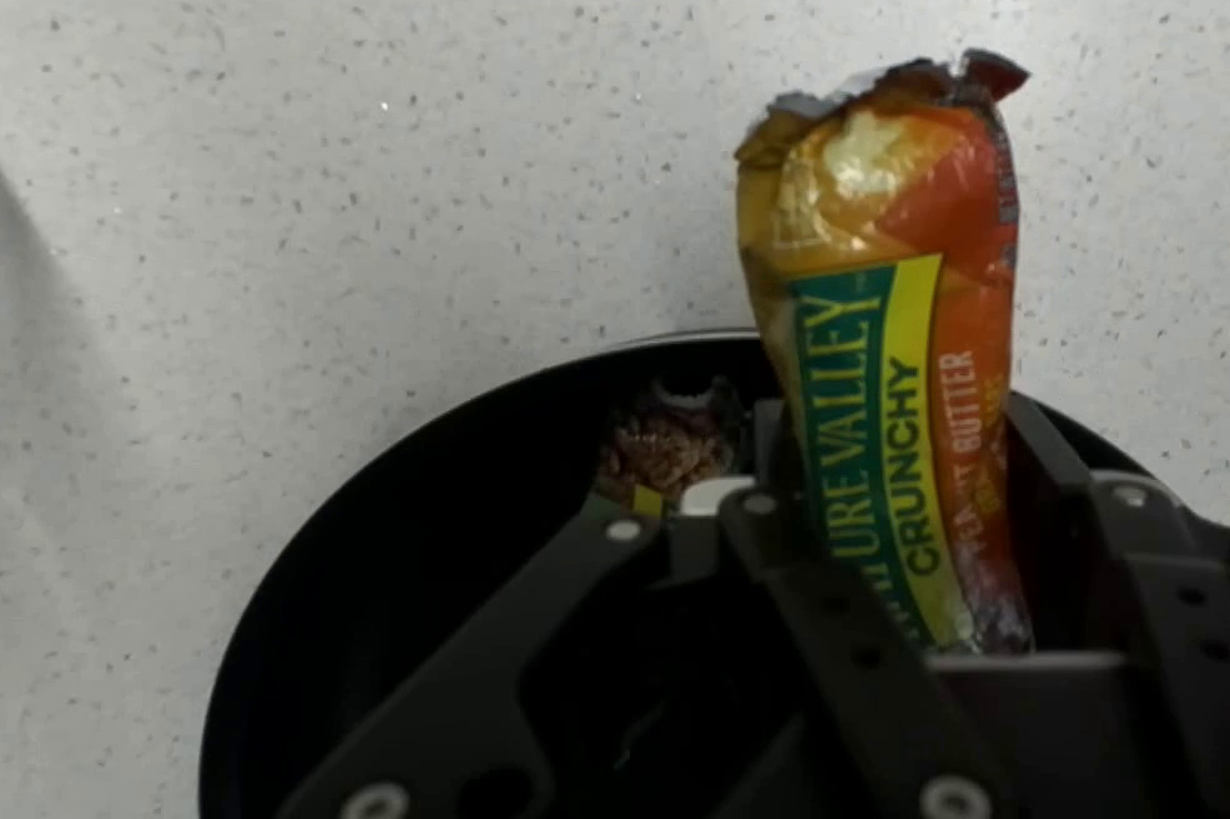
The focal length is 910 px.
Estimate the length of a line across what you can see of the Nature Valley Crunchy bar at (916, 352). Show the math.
True span: about 3.7 cm
Opposite edges: (770, 354), (1009, 351)
Span in the image = sqrt((1009 - 770)^2 + (354 - 351)^2) = 239 px
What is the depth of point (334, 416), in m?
0.266
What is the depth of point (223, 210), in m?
0.251
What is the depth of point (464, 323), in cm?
25.9
